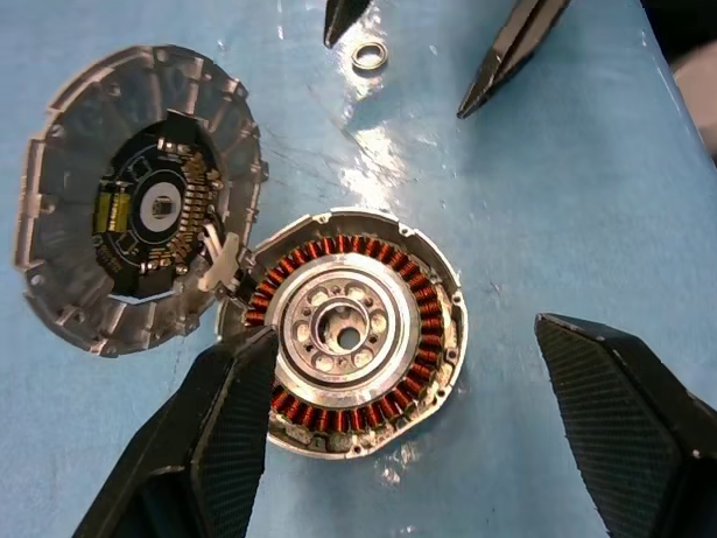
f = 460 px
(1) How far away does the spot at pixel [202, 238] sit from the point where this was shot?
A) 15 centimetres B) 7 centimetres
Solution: A
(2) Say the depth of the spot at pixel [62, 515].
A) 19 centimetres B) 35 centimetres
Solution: A
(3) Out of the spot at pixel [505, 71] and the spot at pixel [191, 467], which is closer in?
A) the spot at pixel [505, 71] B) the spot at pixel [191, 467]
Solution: B
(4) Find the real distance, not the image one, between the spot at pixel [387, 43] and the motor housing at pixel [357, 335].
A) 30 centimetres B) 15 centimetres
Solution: B
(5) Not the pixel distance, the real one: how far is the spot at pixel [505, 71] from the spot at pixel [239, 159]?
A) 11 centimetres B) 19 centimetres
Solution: A
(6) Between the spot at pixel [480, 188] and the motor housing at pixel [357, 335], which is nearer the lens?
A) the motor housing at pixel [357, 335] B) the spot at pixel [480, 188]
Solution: A
